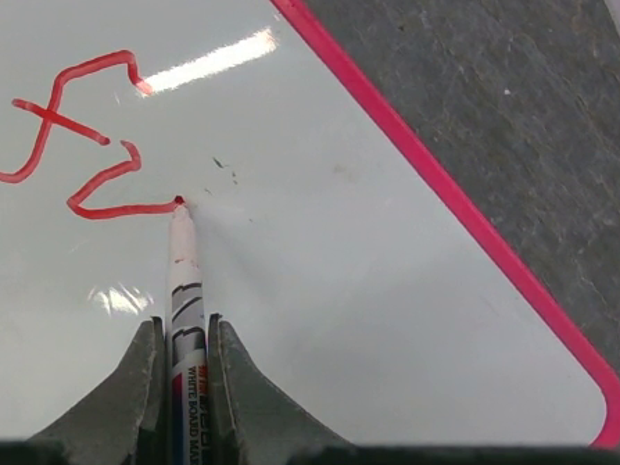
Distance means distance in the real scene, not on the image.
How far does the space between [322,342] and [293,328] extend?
0.010 meters

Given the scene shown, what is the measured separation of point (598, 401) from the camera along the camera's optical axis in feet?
0.661

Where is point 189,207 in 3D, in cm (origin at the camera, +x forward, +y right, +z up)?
(18.4, -3.8, 0.8)

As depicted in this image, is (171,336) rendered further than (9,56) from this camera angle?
No

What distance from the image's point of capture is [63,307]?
0.200 meters

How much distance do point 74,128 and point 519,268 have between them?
0.139 m

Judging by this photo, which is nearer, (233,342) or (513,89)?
(233,342)

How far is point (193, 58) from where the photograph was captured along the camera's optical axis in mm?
169

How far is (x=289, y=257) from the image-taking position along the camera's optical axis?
188 mm

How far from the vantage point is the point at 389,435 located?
0.210 meters

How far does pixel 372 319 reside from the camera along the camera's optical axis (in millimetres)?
194

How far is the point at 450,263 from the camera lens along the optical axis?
0.186 metres

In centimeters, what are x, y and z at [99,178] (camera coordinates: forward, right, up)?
(18.2, -6.6, 1.7)

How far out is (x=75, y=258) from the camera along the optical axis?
19.3cm

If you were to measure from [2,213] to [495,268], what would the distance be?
0.157 meters

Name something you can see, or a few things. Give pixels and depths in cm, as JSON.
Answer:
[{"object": "white marker", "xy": [185, 278], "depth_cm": 15.0}]

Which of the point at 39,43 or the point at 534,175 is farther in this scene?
the point at 534,175

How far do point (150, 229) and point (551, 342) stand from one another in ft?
0.416
